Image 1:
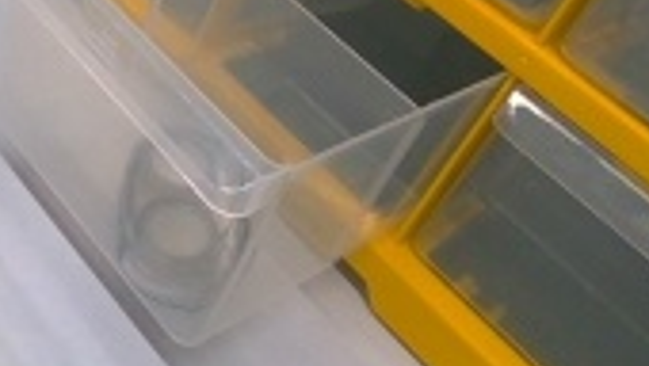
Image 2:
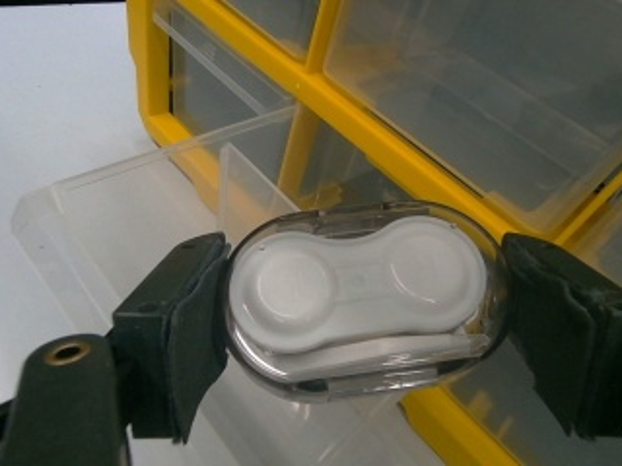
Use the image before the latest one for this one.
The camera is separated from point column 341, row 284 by 32.6 centimetres.
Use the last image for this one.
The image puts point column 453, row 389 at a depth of 19.8 centimetres.
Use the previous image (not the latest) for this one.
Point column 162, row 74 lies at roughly 20.2 centimetres from the camera.
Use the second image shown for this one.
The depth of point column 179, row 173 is 29.5 centimetres.
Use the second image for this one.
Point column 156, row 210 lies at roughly 26.9 centimetres from the camera.
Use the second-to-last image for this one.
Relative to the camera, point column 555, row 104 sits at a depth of 26.3 centimetres.
